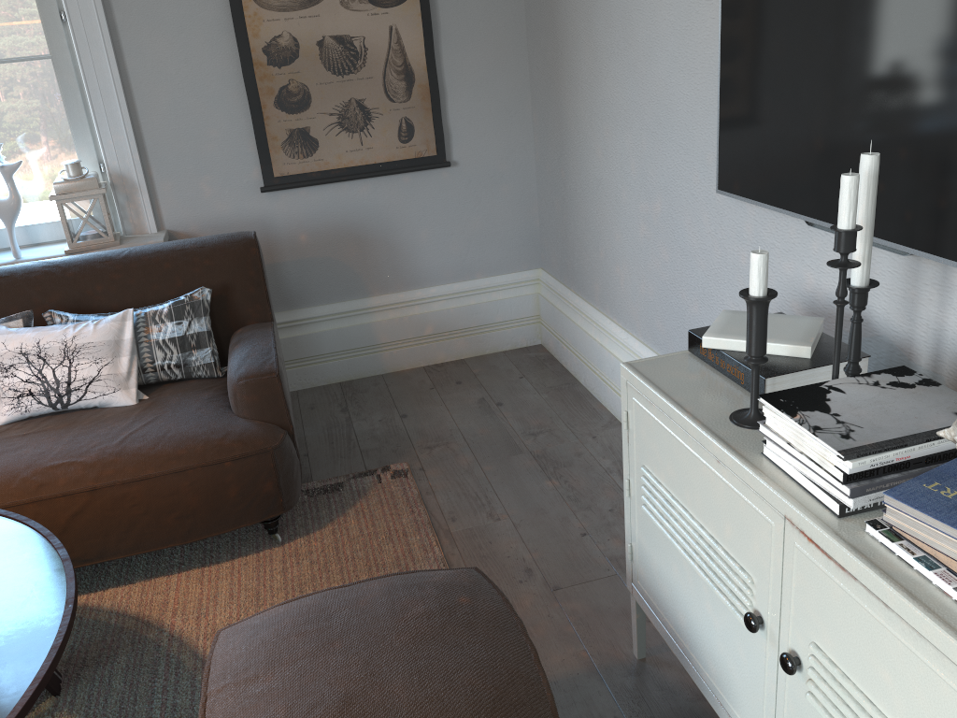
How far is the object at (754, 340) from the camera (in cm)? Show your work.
Opposite edges: (762, 250), (745, 428)
Real size ~ 29.8 cm
Size in the image = sqrt((762 - 745)**2 + (428 - 250)**2) = 179 px
Focal length ~ 830 px
Depth = focal length * real size / size in the image = 830 * 29.8 / 179 = 138.2 cm
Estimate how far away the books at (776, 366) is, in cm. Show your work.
Opposite edges: (688, 350), (868, 360)
Real size ~ 35.2 cm
Size in the image = sqrt((868 - 688)**2 + (360 - 350)**2) = 180 px
Depth = focal length * real size / size in the image = 830 * 35.2 / 180 = 162.3 cm
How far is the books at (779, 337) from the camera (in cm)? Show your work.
Opposite edges: (709, 326), (820, 337)
Real size ~ 21.9 cm
Size in the image = sqrt((820 - 709)**2 + (337 - 326)**2) = 112 px
Depth = focal length * real size / size in the image = 830 * 21.9 / 112 = 162.3 cm
